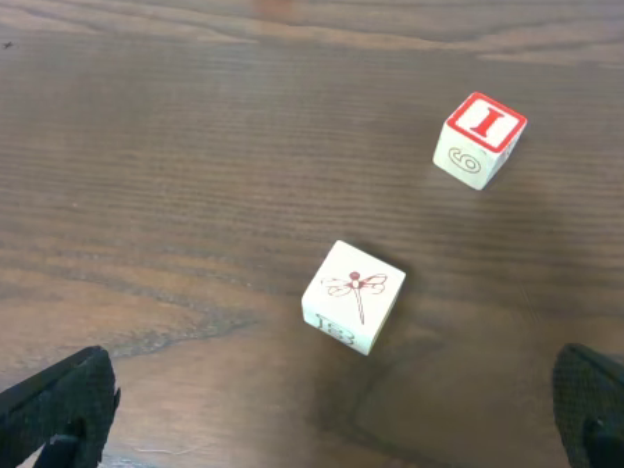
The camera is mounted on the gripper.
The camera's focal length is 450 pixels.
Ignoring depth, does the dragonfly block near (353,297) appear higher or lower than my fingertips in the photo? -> higher
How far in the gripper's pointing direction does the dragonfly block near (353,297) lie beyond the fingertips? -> 6.9 cm
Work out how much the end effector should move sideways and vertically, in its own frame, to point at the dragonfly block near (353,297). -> 1.0 cm right; 2.7 cm down
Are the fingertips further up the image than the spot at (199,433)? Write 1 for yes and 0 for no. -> 1
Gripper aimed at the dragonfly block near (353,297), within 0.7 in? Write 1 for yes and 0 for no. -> 0
